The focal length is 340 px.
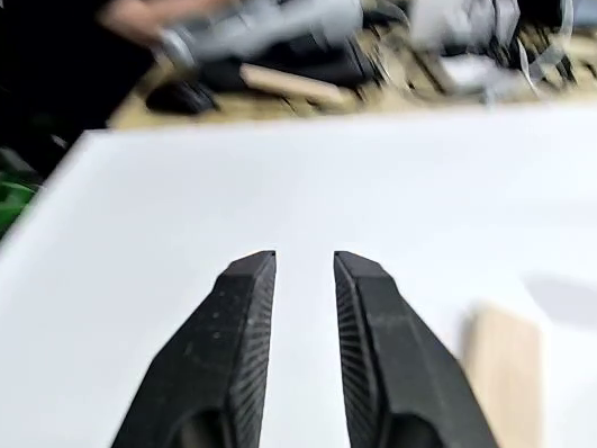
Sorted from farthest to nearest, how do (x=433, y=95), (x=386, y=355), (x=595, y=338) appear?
(x=433, y=95), (x=595, y=338), (x=386, y=355)

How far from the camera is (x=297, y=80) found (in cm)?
47.6

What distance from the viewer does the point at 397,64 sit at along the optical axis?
0.525 m

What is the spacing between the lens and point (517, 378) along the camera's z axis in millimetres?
185

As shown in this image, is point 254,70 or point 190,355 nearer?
point 190,355

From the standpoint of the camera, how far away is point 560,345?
199mm

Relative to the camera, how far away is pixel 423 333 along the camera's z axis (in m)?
0.061

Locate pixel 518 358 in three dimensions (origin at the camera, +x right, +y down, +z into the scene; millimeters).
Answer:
(131, 80, 193)

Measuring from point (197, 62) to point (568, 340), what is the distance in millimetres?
521

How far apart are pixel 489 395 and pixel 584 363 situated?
65mm

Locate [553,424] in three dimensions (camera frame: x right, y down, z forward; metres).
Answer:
(0.134, 0.105, 0.167)

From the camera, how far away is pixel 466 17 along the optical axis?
460 mm

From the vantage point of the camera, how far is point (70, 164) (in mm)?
382

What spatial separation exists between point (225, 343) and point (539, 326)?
0.742 ft

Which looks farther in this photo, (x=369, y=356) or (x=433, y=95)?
(x=433, y=95)

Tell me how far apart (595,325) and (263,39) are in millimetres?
479

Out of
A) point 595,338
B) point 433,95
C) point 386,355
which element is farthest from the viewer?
point 433,95

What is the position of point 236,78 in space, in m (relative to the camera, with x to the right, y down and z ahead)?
(-0.083, -0.195, 0.480)

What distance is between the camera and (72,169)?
1.231 feet

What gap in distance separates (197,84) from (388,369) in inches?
19.95

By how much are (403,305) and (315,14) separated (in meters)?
0.493

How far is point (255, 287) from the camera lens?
0.073 m

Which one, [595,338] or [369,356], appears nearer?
[369,356]
